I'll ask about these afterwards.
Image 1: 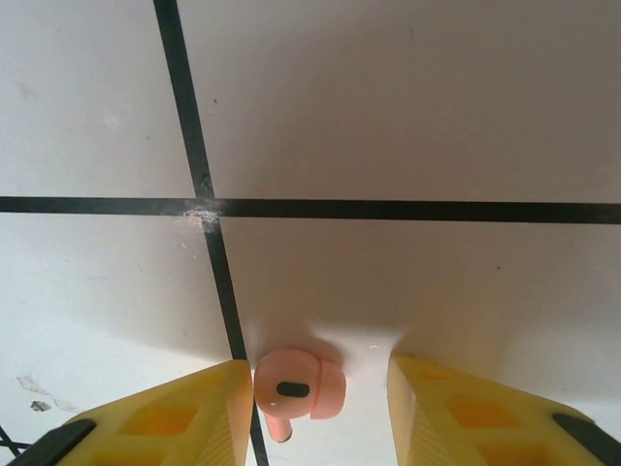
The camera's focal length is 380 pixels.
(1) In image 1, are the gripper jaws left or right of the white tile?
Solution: Right.
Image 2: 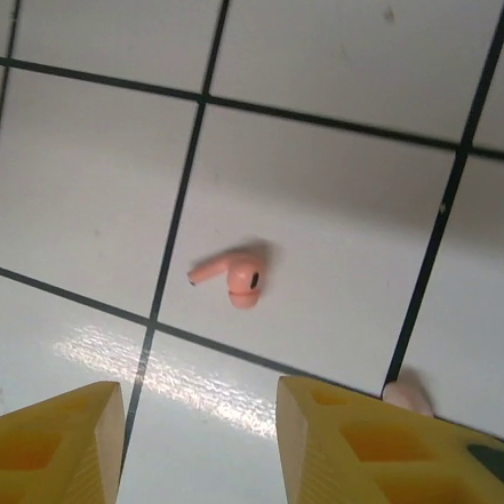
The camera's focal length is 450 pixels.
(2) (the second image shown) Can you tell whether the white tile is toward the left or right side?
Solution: Right.
